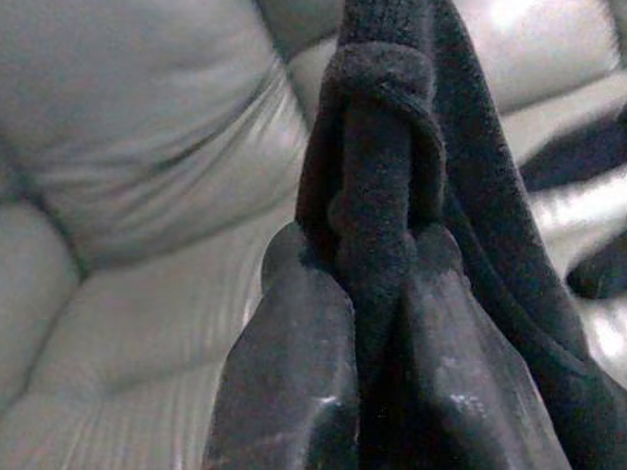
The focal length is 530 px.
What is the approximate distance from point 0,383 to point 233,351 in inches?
32.31

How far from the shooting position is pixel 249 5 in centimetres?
86.7

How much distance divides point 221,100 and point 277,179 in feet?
0.532

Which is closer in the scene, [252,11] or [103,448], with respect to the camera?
[103,448]

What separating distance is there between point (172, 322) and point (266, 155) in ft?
1.050

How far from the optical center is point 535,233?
0.107m

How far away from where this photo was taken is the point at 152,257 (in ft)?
3.020

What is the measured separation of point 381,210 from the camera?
72 mm

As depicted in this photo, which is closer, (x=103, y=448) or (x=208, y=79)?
(x=103, y=448)

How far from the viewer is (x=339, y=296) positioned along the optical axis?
7.0 centimetres

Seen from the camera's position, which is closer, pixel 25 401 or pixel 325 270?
pixel 325 270

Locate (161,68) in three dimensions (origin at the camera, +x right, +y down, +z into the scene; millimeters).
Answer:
(-242, -266, 828)

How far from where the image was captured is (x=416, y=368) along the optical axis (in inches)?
2.43

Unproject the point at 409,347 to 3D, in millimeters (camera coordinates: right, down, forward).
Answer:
(12, 14, 64)

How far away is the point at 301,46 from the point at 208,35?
0.544 ft

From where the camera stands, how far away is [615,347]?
501 millimetres

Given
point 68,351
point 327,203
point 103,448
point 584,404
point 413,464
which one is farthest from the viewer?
point 68,351

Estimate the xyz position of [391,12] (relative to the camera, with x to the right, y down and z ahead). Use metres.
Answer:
(0.011, -0.032, 0.074)

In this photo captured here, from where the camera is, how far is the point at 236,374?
2.48 inches

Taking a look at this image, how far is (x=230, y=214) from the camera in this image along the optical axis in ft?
2.978

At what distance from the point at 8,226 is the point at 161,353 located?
399 millimetres

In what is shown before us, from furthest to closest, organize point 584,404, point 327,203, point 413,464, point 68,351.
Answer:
point 68,351
point 584,404
point 327,203
point 413,464

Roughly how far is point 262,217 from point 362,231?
0.835 metres
